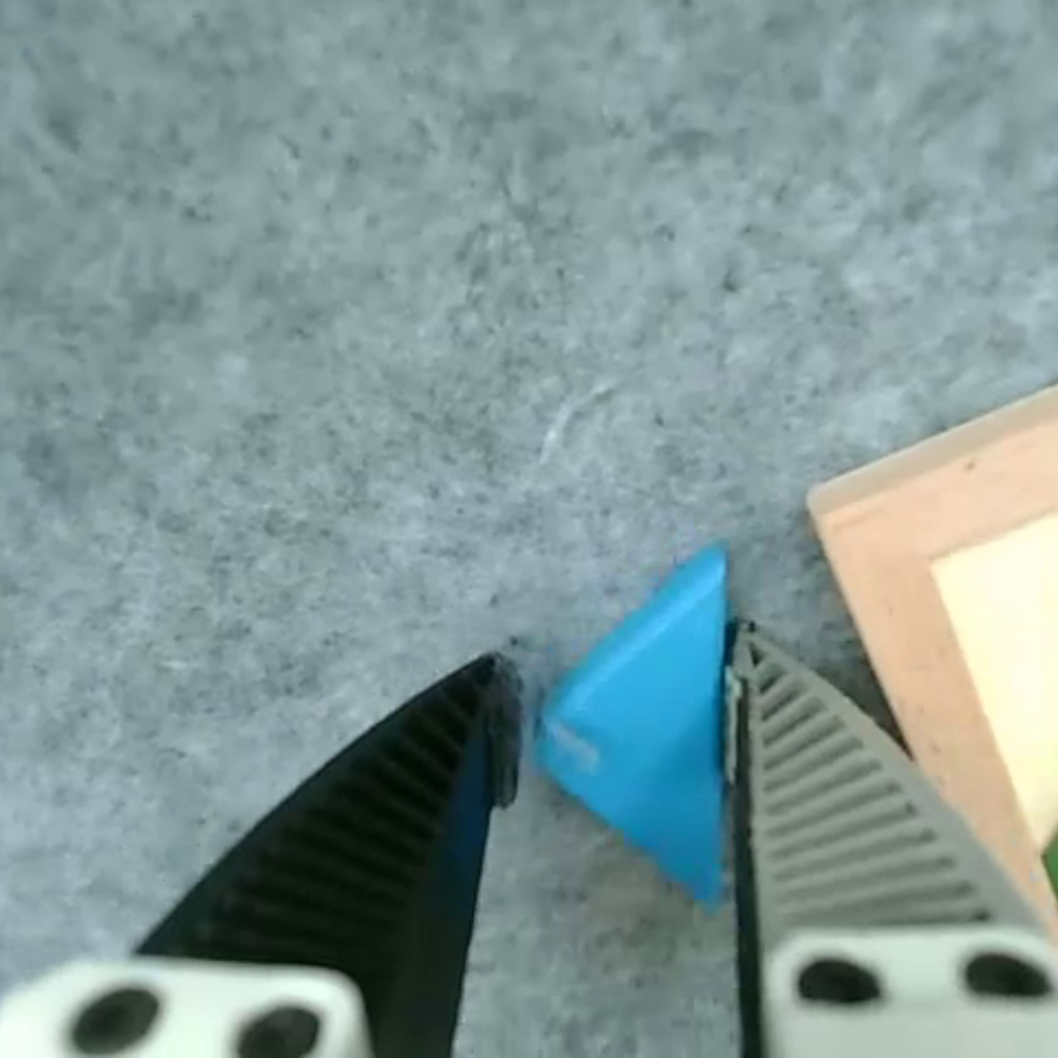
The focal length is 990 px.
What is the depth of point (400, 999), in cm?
8.0
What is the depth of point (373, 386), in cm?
10.0
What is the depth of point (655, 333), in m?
0.10
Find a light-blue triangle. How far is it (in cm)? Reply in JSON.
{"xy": [651, 719], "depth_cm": 11.0}
